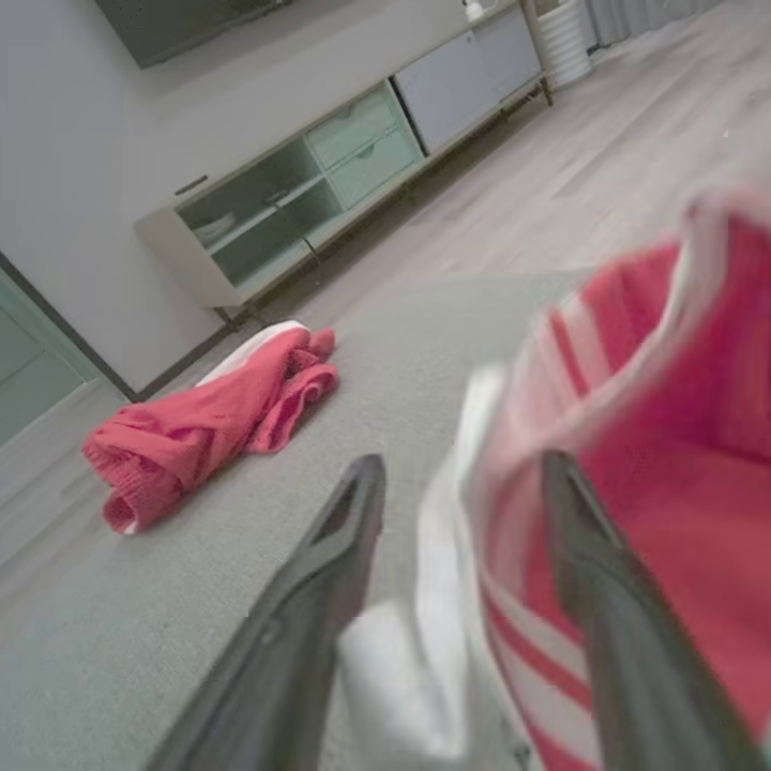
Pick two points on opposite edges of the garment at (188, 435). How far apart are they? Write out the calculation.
True span ≈ 19.2 cm
Edge pixels: (108, 482), (332, 351)
Span in pixels = √((332 − 108)² + (482 − 351)²) = 259 px
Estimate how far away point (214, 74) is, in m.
1.887
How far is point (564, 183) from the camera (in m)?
1.655
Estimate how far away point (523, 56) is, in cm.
243.6
